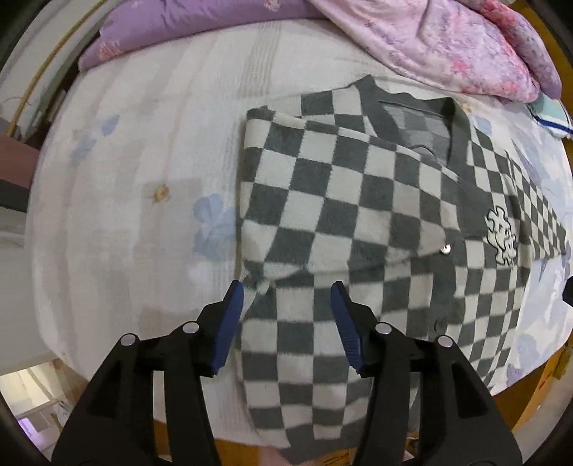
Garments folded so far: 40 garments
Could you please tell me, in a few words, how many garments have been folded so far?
40 garments
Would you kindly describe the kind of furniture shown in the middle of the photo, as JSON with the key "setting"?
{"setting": "bed"}
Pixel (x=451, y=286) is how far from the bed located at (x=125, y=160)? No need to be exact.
approx 61 cm
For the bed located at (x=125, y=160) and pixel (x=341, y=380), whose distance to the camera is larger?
The bed located at (x=125, y=160) sits farther back.
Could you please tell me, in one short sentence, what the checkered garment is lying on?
The checkered garment is lying on a pale bed sheet with a faint floral pattern.
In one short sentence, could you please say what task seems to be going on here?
The gripper seems to be folding a piece of clothing.
